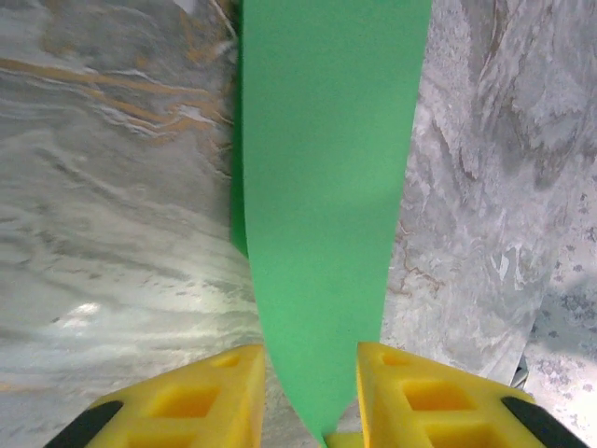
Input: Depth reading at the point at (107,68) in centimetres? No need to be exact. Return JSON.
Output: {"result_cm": 9}
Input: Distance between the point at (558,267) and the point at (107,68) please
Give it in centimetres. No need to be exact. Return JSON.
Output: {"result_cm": 70}
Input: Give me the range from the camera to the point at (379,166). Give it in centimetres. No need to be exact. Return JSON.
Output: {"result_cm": 17}
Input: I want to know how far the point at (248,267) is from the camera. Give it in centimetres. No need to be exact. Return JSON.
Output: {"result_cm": 14}
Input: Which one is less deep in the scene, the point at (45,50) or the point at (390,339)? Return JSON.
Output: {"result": "point at (45,50)"}
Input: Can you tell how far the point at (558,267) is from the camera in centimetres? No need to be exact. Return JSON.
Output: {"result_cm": 60}
